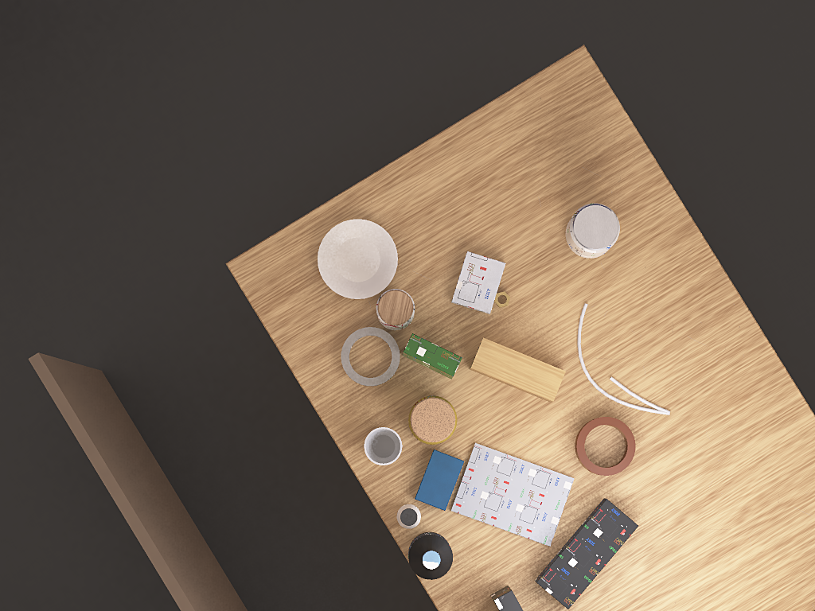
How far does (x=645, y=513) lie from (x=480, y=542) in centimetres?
29.7

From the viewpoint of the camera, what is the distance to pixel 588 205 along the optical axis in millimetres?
4558

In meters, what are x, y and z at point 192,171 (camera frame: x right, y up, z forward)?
(-0.439, 0.273, 5.373)

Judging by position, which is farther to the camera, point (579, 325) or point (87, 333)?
point (87, 333)

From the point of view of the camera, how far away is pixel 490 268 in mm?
4673

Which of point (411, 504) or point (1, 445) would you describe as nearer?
point (411, 504)

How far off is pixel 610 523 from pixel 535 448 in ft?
0.641

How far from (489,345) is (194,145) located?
3.404 ft

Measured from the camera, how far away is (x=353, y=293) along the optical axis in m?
4.679

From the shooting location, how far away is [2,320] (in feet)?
17.570

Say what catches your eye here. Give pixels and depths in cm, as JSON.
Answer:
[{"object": "jar", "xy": [395, 309], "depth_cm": 456.3}]

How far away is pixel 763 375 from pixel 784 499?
22.2 cm

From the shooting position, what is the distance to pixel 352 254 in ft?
15.408

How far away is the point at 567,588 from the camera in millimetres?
4600

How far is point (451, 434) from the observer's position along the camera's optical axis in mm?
4588

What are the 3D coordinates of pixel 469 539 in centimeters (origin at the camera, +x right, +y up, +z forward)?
(11.1, -41.4, 467.2)

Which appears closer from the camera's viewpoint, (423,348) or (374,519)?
(423,348)

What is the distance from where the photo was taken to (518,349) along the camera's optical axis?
15.391ft
